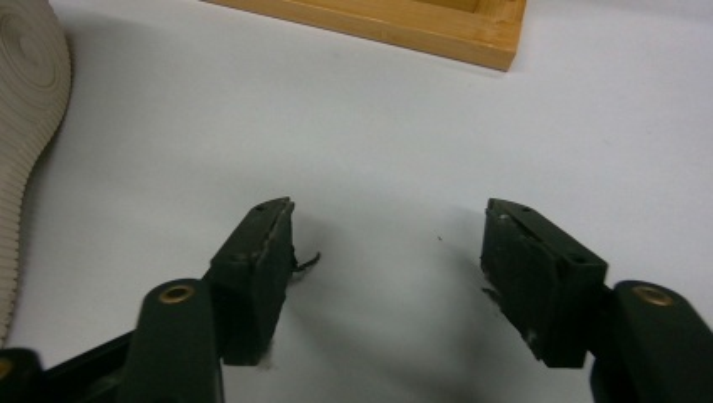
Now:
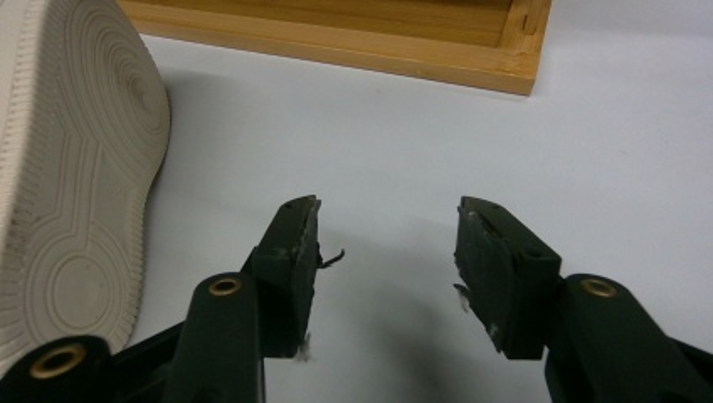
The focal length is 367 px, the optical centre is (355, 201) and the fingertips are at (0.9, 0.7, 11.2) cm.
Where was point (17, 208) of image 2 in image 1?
out of view
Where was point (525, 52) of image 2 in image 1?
[505, 21]
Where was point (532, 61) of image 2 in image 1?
[512, 31]
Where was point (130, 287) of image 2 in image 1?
[1, 288]
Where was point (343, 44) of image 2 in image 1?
out of view
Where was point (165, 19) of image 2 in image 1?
out of view
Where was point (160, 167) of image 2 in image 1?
[53, 136]
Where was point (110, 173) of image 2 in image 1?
out of view
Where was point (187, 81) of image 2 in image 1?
[97, 27]
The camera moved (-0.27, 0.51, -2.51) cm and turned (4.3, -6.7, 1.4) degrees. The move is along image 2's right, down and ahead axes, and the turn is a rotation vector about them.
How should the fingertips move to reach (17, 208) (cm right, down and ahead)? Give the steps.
Same point in image 1: out of view, so can't triangulate
Depth by eye ≈ 8.8 cm
Right of the camera = (x − centre x) × depth ÷ focal length = (17 − 355) × 8.8 ÷ 367 = -8.1 cm
Down from the camera = (y − centre y) × depth ÷ focal length = (208 − 201) × 8.8 ÷ 367 = 0.2 cm
Offset = (right, down, depth) − fingertips = (-8.1, 0.2, 8.8) − (0.9, 0.7, 11.2) = (-9.0, -0.5, -2.4) cm
Between the fingers? no
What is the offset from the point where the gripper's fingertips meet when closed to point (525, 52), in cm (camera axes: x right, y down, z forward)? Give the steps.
Same point in image 1: (505, 21)
Lens distortion: small
Without the rotation = (505, 21) rotated by (-4.3, 6.7, -1.4) degrees = (547, 41)
Parallax in x = 547 − 525 = 22 px
Pixels from centre = 547 − 355 = 192 px
Depth = (focal length × move right − pixels from centre × move ahead) ÷ parallax = (367 × (-0.27) − 192 × (-2.51)) ÷ 22 = (-99.09 − (-481.92)) ÷ 22 = 382.83 ÷ 22 = 17.4 cm
Right of the camera = (x − centre x) × depth ÷ focal length = (525 − 355) × 17.4 ÷ 367 = 8.1 cm
Down from the camera = (y − centre y) × depth ÷ focal length = (52 − 201) × 17.4 ÷ 367 = -7.1 cm
Offset = (right, down, depth) − fingertips = (8.1, -7.1, 17.4) − (0.9, 0.7, 11.2) = (7.2, -7.8, 6.2) cm
Between the fingers? no
